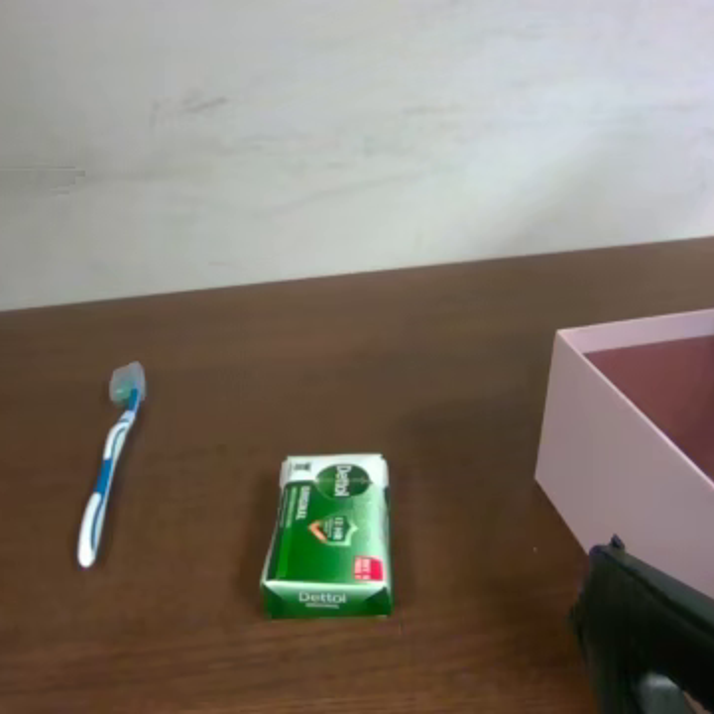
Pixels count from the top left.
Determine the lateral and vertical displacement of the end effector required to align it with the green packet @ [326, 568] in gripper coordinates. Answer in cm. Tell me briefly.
The gripper should go 2.3 cm right and 13.3 cm down.
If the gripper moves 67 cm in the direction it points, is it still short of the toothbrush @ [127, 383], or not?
Nope.
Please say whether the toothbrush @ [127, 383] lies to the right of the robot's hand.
Nope.
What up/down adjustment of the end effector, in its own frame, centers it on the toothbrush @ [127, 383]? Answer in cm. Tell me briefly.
You'd move 14.9 cm down.
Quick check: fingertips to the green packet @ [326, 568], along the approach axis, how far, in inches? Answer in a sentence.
Along where the gripper points, the separation between its tips and the green packet @ [326, 568] is 5.6 in.
